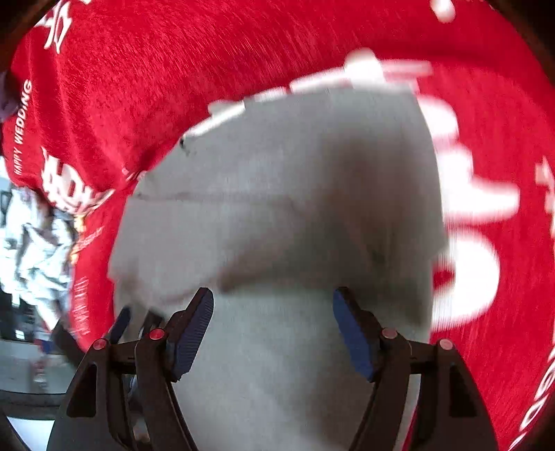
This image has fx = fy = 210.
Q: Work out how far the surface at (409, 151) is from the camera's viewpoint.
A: Maybe 12 centimetres.
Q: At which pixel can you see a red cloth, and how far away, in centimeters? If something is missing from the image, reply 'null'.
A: (173, 69), 16 centimetres
